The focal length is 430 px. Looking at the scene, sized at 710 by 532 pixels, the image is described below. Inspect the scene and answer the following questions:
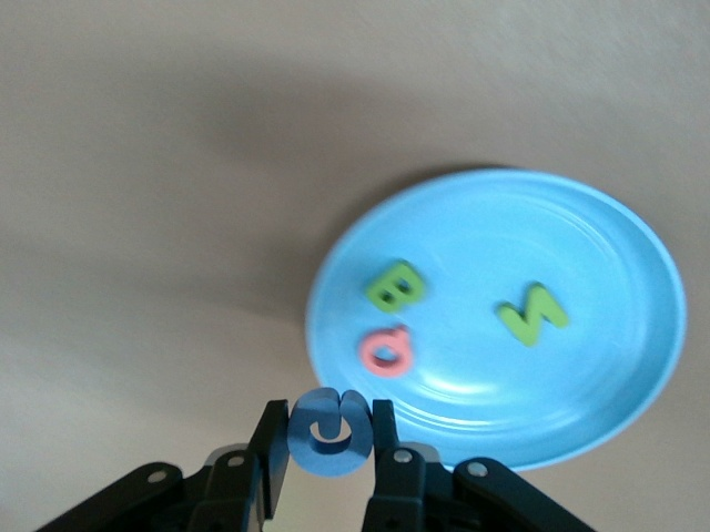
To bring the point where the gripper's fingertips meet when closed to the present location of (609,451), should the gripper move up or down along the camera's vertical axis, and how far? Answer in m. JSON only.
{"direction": "down", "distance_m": 0.066}

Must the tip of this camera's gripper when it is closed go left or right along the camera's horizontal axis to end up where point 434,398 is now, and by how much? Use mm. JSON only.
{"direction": "right", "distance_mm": 61}

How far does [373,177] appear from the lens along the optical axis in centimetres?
22.8

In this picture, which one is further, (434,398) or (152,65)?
(434,398)

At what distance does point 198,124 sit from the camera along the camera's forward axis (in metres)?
0.226

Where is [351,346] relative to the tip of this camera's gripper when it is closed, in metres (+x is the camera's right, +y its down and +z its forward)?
(0.007, -0.011, 0.101)

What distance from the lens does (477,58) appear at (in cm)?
19.8

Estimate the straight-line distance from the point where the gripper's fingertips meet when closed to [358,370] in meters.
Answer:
0.109

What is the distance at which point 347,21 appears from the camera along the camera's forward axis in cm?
19.8

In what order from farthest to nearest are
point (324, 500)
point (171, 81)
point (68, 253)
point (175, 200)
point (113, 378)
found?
point (324, 500) → point (113, 378) → point (68, 253) → point (175, 200) → point (171, 81)

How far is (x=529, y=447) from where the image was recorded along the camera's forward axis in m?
0.273

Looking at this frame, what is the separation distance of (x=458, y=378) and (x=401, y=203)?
127 millimetres

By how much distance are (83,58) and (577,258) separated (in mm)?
277

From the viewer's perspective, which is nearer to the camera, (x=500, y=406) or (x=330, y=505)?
(x=500, y=406)

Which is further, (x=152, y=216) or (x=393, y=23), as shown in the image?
(x=152, y=216)

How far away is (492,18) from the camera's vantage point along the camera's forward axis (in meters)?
0.191

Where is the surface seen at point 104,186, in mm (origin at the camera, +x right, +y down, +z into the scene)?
(-147, -47, 248)

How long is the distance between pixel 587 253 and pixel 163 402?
0.302m

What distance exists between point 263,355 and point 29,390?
200 millimetres

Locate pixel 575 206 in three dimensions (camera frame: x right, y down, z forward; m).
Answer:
(0.107, -0.030, 0.210)

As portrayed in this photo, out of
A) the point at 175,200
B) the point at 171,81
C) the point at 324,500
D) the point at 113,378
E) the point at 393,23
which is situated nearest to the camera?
the point at 393,23

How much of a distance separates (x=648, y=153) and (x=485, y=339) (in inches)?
5.06

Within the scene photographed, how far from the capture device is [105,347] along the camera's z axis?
302 millimetres

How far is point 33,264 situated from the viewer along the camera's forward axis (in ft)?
0.911

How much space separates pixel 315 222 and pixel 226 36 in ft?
0.335

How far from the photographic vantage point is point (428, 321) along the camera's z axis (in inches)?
10.08

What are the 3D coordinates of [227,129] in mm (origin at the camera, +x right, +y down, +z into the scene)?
(-68, -73, 225)
